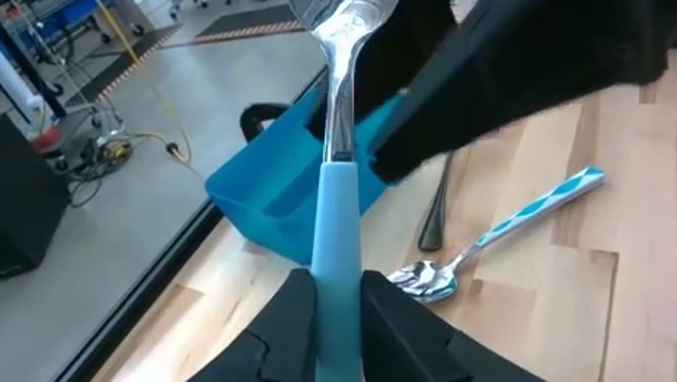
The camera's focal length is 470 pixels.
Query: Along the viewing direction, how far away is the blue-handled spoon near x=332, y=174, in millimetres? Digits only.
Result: 103
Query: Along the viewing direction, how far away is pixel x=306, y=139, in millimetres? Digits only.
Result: 524
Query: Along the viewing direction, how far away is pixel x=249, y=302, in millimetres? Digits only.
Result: 399
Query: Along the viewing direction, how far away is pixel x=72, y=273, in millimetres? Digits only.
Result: 1967
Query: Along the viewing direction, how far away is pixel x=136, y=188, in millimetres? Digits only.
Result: 2369
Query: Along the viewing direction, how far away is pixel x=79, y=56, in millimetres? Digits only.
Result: 4047
